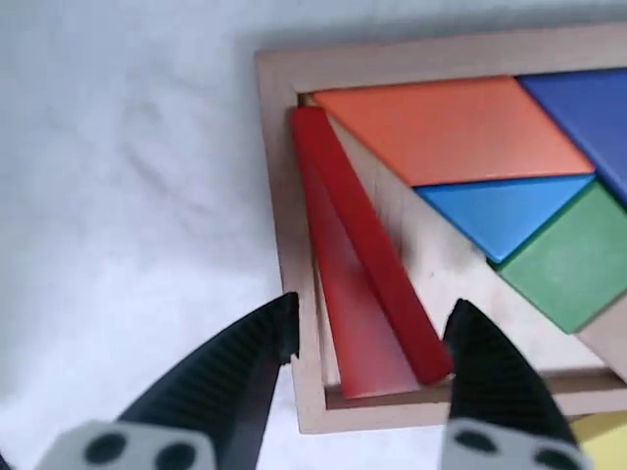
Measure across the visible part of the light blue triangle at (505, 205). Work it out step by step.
Real size: about 2.2 cm
Edge pixels: (503, 180), (509, 253)
Size in the image = sqrt((509 - 503)^2 + (253 - 180)^2) = 73 px
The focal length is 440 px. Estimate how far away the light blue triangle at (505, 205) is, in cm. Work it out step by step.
Depth = focal length * real size / size in the image = 440 * 2.2 / 73 = 13.3 cm
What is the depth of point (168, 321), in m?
0.14
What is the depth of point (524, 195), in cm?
12.5
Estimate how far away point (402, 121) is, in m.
0.12
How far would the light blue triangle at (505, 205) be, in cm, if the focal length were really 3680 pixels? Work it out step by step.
Depth = focal length * real size / size in the image = 3680 * 2.2 / 73 = 110.9 cm
